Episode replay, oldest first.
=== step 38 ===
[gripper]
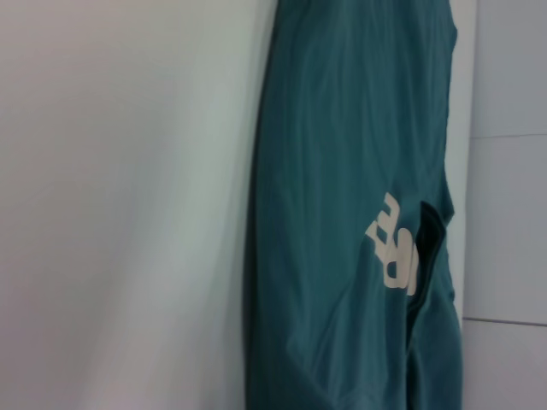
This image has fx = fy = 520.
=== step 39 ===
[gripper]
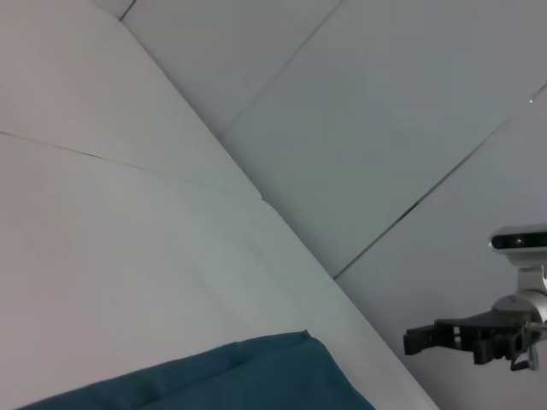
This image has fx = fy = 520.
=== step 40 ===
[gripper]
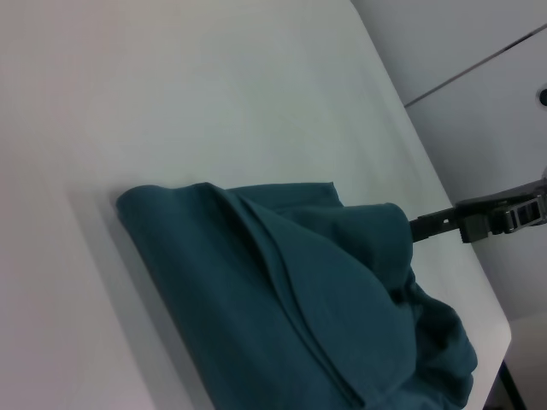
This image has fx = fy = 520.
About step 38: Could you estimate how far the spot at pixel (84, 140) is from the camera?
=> 12.4 centimetres
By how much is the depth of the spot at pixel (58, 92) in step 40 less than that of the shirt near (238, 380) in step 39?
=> 13.6 centimetres
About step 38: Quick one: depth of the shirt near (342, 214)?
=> 27.6 centimetres
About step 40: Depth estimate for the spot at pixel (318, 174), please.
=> 51.1 centimetres
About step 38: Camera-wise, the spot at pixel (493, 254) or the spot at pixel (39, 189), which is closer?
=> the spot at pixel (39, 189)
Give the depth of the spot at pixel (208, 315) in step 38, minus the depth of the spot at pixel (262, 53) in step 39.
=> -90.1 centimetres
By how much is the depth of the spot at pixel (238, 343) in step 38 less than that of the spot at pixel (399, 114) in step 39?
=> 75.9 centimetres
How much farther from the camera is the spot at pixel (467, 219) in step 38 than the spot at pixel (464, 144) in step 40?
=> 19.3 centimetres
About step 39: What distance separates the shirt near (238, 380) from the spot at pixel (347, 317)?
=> 43.7 centimetres
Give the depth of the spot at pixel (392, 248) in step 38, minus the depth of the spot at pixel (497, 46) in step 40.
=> -38.9 centimetres
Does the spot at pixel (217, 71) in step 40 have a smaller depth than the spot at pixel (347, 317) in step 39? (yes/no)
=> yes
